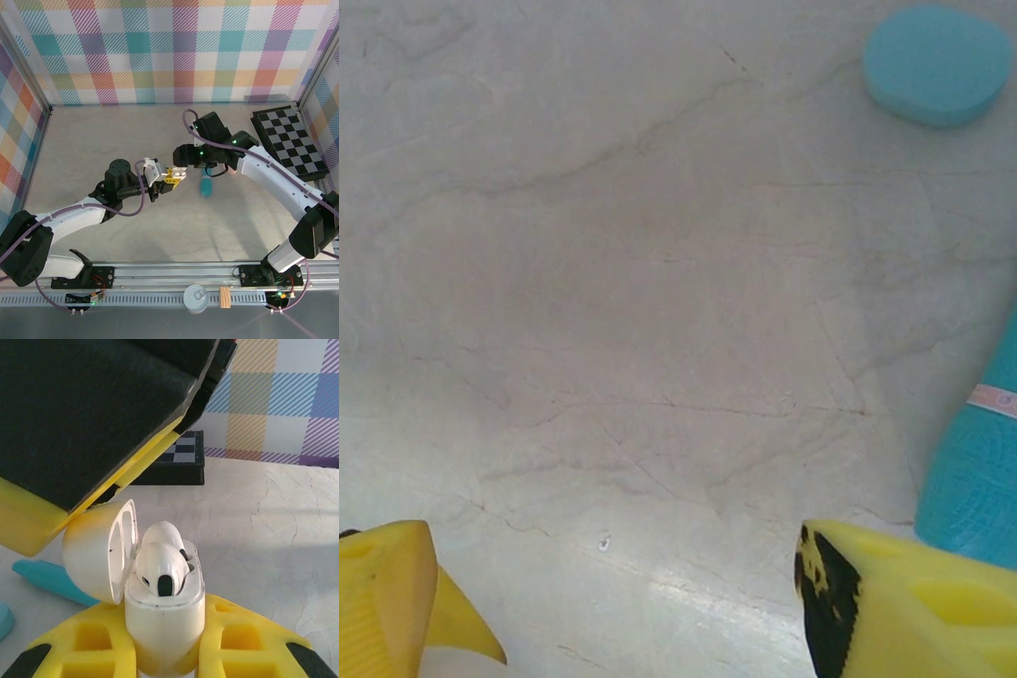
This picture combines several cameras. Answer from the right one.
**Sideways move to line up with the long teal stick seen at (1007, 454), please. Measure in metres. Number only. Count left as positive.**
-0.150

**Before grasping the light blue oval case seen at (936, 64), does the gripper need to go left? Return a boolean.**
false

**How far forward until the jaws are level with the long teal stick seen at (1007, 454)? Measure in metres. Number only.**
0.100

